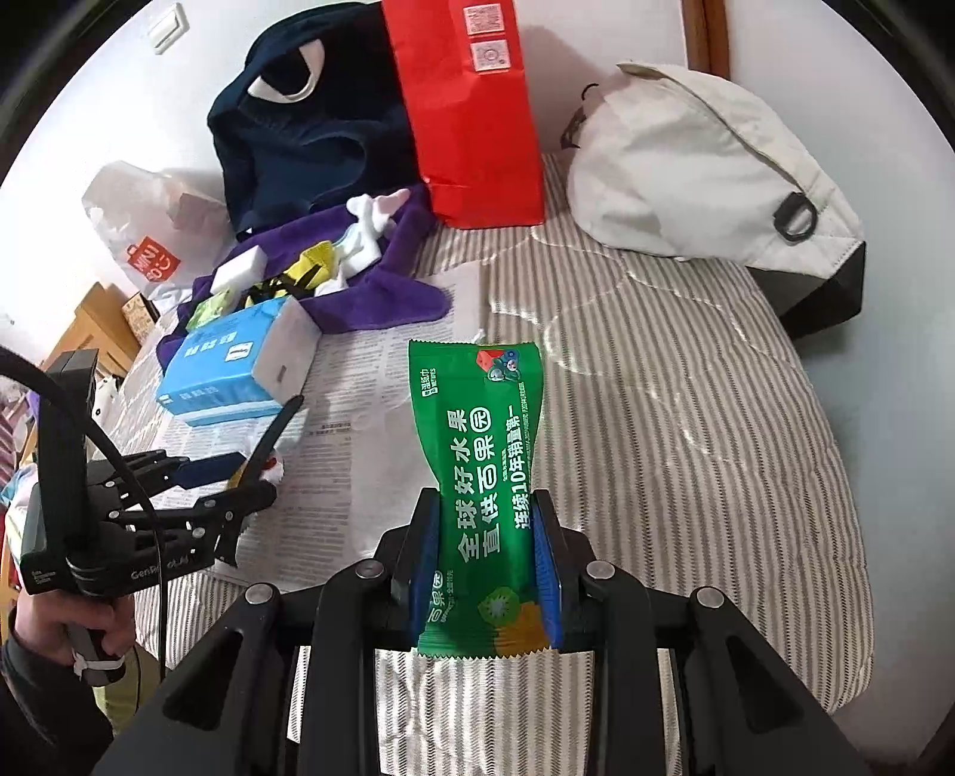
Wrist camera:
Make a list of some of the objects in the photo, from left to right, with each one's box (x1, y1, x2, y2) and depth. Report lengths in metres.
newspaper sheet: [154, 263, 481, 592]; 0.220 m
purple cloth: [156, 186, 450, 371]; 0.272 m
blue tissue pack: [156, 296, 321, 426]; 0.220 m
yellow cloth: [285, 241, 335, 290]; 0.311 m
white sock: [313, 264, 348, 297]; 0.293 m

